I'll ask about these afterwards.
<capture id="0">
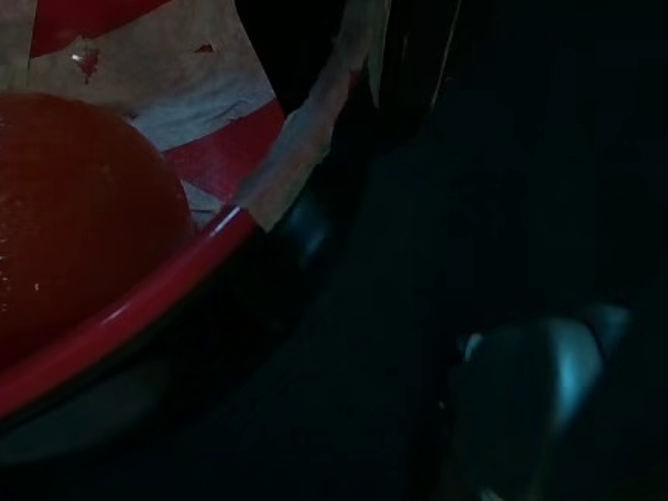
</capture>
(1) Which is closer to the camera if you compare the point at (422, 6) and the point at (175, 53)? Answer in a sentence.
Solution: Comparing the point at (422, 6) with the point at (175, 53), the nearer to the camera is the point at (422, 6).
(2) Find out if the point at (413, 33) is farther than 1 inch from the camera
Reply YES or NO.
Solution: YES
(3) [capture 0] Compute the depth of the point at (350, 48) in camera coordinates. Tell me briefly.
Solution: The point at (350, 48) sits 2.6 inches from the camera.
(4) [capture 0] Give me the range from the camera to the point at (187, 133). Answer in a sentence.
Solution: The point at (187, 133) appears at a camera distance of 5.0 inches.
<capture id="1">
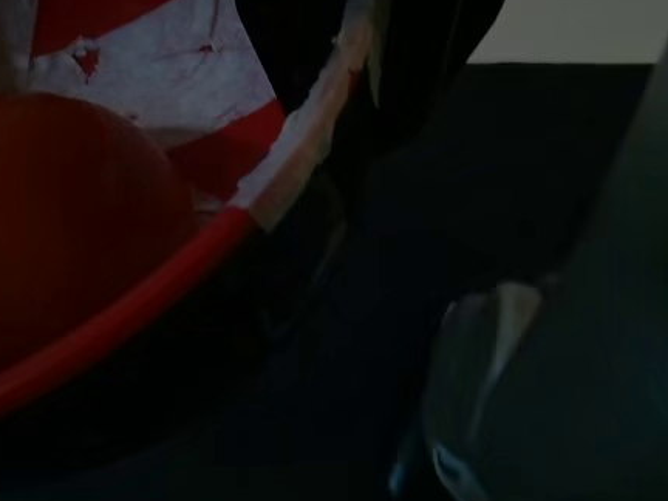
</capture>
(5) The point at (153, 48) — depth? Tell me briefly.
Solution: The depth of the point at (153, 48) is 5.2 inches.
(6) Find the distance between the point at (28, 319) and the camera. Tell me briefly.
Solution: The depth at the point at (28, 319) is 3.3 inches.
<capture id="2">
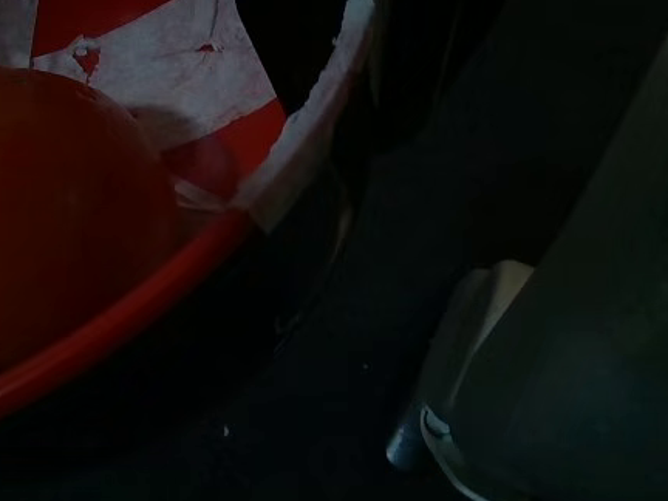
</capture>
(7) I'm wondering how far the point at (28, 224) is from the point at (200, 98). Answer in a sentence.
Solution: In the real scene, the point at (200, 98) and the point at (28, 224) are separated by 2.4 inches, point to point.
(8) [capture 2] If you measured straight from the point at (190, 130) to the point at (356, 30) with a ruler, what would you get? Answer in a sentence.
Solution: The direct distance between the point at (190, 130) and the point at (356, 30) works out to 3.2 inches.
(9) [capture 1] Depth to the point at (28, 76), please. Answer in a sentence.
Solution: Looking through the camera, the point at (28, 76) is about 5.3 inches away.
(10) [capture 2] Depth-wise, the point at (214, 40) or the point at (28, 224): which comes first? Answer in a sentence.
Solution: Of the two, the point at (214, 40) and the point at (28, 224), the one nearest the camera is the point at (28, 224).
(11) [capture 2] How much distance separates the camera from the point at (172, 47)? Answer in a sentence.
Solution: In camera coordinates, the point at (172, 47) has a depth of 5.9 inches.
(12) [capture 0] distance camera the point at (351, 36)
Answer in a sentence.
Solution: The range from the camera to the point at (351, 36) is 2.6 inches.
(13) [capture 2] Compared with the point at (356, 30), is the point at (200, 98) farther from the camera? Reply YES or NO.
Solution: YES
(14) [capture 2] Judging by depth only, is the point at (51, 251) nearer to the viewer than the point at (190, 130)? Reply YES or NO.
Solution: YES
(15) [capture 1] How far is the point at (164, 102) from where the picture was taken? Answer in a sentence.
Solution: Relative to the camera, the point at (164, 102) sits at a depth of 5.1 inches.
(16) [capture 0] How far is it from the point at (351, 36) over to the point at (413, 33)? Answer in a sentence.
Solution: The direct distance between the point at (351, 36) and the point at (413, 33) works out to 0.4 inches.
